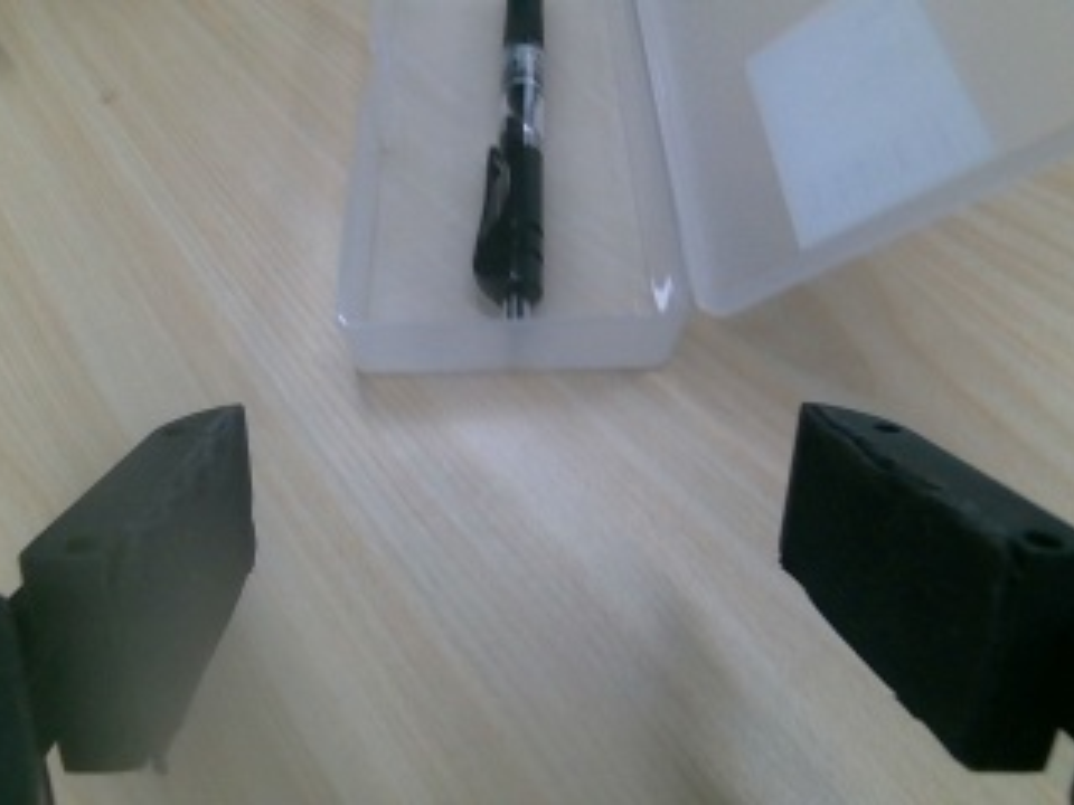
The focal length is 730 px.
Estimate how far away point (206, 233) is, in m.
0.189
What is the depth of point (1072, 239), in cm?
17.1
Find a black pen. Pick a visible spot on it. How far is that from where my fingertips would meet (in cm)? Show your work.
Where the fingertips would meet: at (513, 444), depth ≈ 11.2 cm
Black pen: at (508, 259), depth ≈ 16.5 cm
Ahead = object depth − fingertip depth = 16.5 − 11.2 = 5.3 cm
Right of the fingertips ≈ 0.3 cm
Down from the fingertips ≈ -3.9 cm
Distance = √(ahead² + right² + down²) = √(5.3² + 0.3² + (-3.9)²) = 6.6 cm
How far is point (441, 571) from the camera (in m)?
0.141
